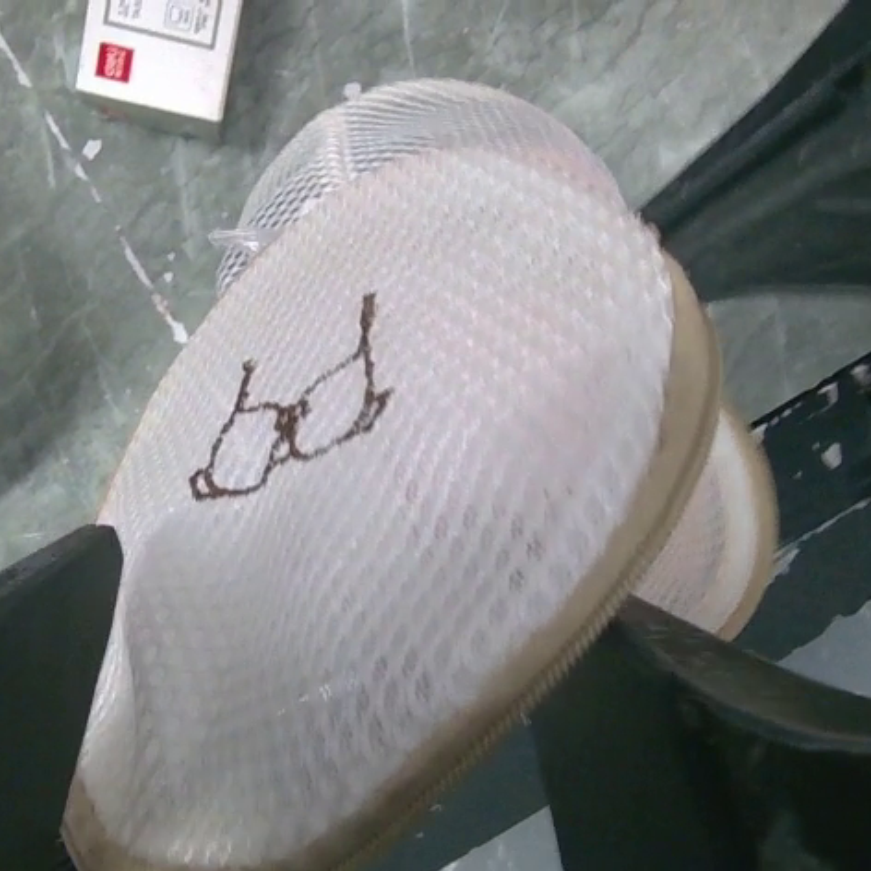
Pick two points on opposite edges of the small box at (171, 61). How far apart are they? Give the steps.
Real size ≈ 5.5 cm
Edges: (82, 49), (230, 70)
Size in the image = √((230 − 82)² + (70 − 49)²) = 149 px
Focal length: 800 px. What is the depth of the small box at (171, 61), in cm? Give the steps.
Depth = focal length × real size / size in the image = 800 × 5.5 / 149 = 29.5 cm
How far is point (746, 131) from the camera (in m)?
0.14
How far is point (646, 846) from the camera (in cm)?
8.1
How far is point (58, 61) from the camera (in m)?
0.32
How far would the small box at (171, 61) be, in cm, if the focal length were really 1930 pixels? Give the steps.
Depth = focal length × real size / size in the image = 1930 × 5.5 / 149 = 71.2 cm
